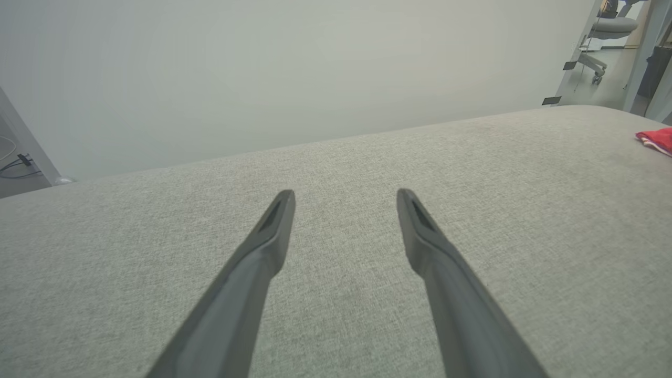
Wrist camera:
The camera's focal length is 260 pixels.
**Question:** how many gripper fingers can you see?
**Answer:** two

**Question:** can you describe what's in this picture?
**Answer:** a gripper's two grey fingers reach over a mostly empty, light grey textured surface with a pale panel behind it, a bit of red cloth-like material at the right, and part of a wheeled chair in the background.

**Question:** What is the depth value of the spot at x=490, y=210? Report lengths in inches.
**Answer:** 7.9

**Question:** please estimate depth for the pale wall at x=262, y=79
Report lengths in inches.
**Answer:** 18.6

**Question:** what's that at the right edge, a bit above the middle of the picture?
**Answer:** a red and white cloth-like item

